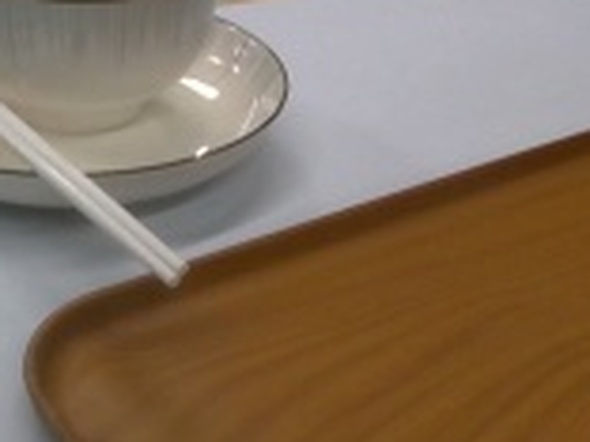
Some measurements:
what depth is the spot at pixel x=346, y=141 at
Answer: 38.0 cm
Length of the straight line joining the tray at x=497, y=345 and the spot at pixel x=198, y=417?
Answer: 10.0 cm
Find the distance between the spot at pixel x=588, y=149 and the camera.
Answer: 38.6 cm
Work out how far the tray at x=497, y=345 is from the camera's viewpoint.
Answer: 26.5 cm
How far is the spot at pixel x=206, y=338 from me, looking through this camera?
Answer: 24.6 cm
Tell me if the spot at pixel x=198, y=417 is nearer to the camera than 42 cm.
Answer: yes
